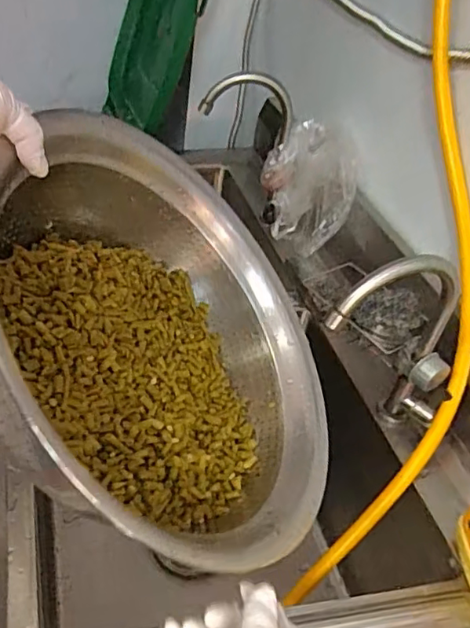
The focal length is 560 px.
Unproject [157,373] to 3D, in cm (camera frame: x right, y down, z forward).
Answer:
(-7.1, 5.4, 47.3)

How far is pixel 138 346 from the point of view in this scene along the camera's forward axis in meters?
0.476

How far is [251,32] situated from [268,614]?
5.039 feet

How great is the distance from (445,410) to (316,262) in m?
0.344

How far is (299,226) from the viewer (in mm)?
1026

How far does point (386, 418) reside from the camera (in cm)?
75.8

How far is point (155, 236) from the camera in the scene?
0.536m

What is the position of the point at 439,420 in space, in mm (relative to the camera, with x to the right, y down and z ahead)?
(232, 133, 698)

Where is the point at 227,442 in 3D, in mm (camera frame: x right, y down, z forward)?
(-11, 117, 488)

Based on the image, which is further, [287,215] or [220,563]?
[287,215]

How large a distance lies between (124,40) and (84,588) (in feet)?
4.586

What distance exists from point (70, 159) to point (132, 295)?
0.128 metres

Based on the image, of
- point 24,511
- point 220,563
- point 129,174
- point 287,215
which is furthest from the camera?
point 287,215

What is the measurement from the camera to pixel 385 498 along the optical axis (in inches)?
26.88

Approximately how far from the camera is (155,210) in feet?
1.695

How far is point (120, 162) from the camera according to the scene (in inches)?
18.39

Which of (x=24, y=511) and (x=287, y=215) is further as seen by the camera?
(x=287, y=215)

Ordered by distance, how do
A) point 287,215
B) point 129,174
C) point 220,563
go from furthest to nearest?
point 287,215
point 129,174
point 220,563

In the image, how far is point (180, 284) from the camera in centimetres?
55.1

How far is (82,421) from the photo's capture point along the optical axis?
15.18 inches

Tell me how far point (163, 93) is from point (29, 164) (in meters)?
1.205

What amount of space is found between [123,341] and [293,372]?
0.168 metres
